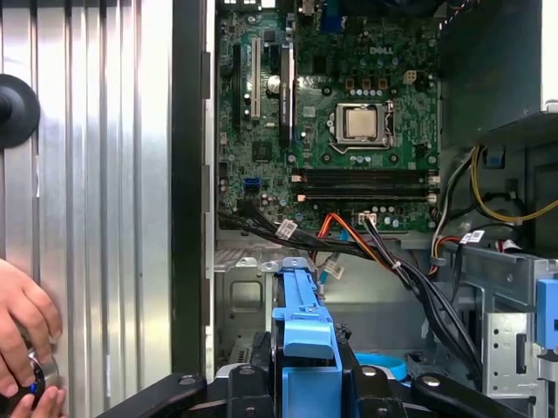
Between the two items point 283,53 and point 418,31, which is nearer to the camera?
point 283,53

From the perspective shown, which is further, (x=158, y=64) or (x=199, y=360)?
(x=158, y=64)

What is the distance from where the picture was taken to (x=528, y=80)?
256 mm

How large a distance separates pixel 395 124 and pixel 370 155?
1.77 inches

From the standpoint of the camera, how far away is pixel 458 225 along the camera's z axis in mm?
396

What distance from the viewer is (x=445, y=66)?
1.259 feet

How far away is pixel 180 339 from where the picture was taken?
0.224m

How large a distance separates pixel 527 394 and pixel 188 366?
0.781ft

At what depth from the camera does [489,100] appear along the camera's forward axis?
11.98 inches

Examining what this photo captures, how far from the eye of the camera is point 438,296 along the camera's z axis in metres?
0.312

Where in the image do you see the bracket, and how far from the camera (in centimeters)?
(302, 335), 12.0 centimeters

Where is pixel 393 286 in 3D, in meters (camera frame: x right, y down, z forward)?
(0.134, 0.086, 0.403)

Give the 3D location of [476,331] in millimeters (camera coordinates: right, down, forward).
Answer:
(224, 135, 388)

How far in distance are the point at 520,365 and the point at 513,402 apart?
0.041 m

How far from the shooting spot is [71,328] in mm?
396

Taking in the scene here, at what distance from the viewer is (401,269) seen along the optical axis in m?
0.331

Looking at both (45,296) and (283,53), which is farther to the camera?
(45,296)

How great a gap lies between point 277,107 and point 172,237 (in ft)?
0.712
